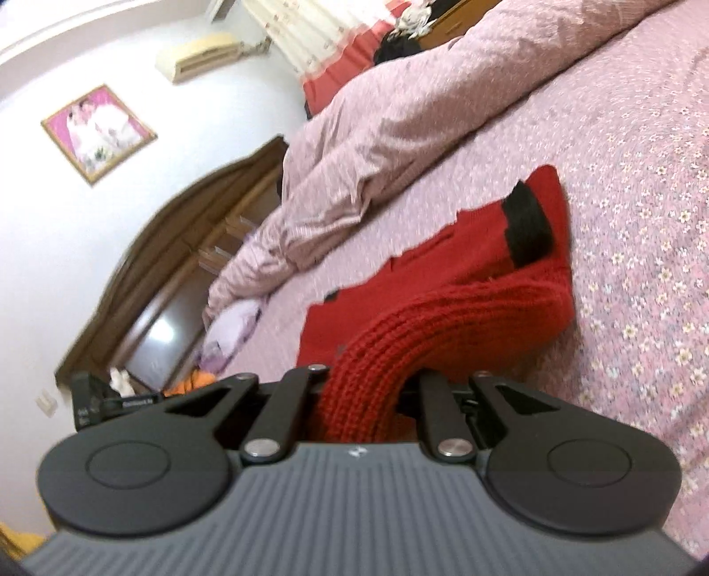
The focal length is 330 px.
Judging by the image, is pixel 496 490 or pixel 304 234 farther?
pixel 304 234

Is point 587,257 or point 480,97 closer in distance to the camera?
point 587,257

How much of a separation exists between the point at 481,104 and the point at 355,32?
2291 millimetres

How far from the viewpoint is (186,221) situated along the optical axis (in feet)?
5.276

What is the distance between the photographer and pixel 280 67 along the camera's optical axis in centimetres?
266.0

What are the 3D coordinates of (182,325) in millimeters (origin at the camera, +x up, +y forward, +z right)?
(-236, 1301, -781)

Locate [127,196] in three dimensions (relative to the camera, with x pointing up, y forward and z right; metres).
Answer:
(0.410, 1.443, -1.260)

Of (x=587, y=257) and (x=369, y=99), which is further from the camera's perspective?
(x=369, y=99)

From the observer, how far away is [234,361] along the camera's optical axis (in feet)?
2.938

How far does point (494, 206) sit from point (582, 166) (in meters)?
0.121

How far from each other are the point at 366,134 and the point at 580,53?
52.2cm

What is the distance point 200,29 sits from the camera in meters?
2.138

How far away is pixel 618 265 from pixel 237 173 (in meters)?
2.080

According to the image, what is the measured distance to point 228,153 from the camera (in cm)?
198.5

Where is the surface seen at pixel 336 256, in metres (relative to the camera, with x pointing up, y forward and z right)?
(0.040, 0.824, -0.056)

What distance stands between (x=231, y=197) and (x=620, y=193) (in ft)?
6.365

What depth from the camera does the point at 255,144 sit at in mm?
2163

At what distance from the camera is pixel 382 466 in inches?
2.03

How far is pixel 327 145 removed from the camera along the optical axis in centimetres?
123.2

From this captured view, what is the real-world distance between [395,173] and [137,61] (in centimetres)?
236.7

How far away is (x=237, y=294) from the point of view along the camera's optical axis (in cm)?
118.9

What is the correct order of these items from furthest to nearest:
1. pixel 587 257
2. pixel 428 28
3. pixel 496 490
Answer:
pixel 428 28 > pixel 587 257 > pixel 496 490

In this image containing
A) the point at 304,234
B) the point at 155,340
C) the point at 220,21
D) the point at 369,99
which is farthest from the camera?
the point at 220,21
